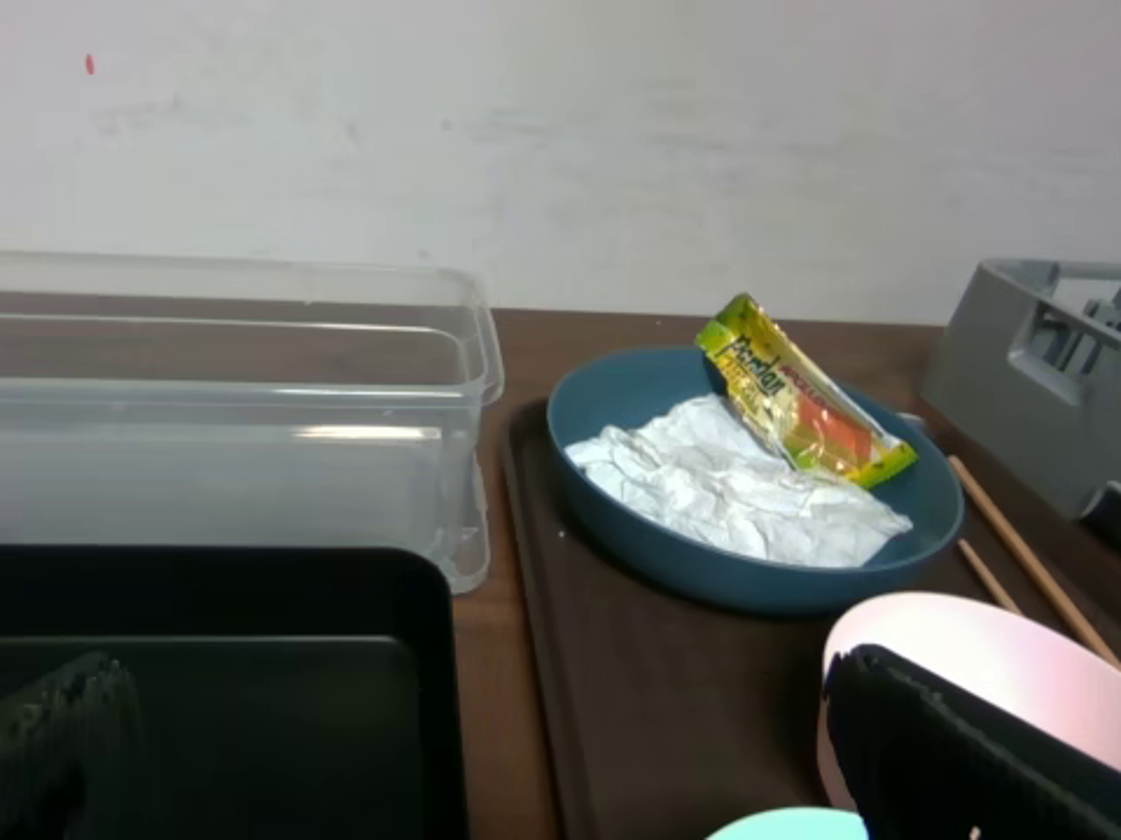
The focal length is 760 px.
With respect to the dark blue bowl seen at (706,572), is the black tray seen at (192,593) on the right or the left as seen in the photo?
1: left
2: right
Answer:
1
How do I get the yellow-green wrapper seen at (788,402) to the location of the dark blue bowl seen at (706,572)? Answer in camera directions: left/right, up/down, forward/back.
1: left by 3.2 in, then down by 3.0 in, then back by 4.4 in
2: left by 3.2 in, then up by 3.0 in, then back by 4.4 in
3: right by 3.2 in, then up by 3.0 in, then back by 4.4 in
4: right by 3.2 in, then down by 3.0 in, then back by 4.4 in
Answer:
1
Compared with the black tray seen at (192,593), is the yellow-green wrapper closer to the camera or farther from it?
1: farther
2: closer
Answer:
1
